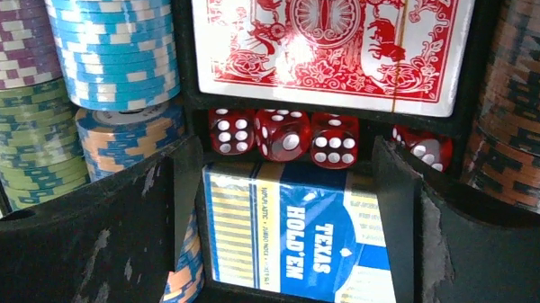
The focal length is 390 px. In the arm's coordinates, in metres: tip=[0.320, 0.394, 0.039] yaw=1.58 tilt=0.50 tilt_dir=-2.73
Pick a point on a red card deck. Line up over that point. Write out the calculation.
Red card deck: pixel (332, 0)
Where the gripper would land: (287, 145)
Error right in the image ≈ 0.017 m
Error up in the image ≈ 0.056 m
Image right, in the arm's axes = (cos(yaw), sin(yaw)) = (cos(1.58), sin(1.58)) = (-0.009, 1.000)
Image up, in the arm's axes = (-sin(yaw), cos(yaw)) = (-1.000, -0.009)
Move = error right · image right + error up · image up = 0.017 · (-0.009, 1.000) + 0.056 · (-1.000, -0.009) = (-0.056, 0.016) m
Goal = tip + move = (0.320, 0.394) + (-0.056, 0.016) = (0.264, 0.410) m
Length of the move = √((-0.056)² + 0.016²) = 0.058 m
Lined up before the move (within 0.02 m)? 0.058 ≥ 0.02, so no
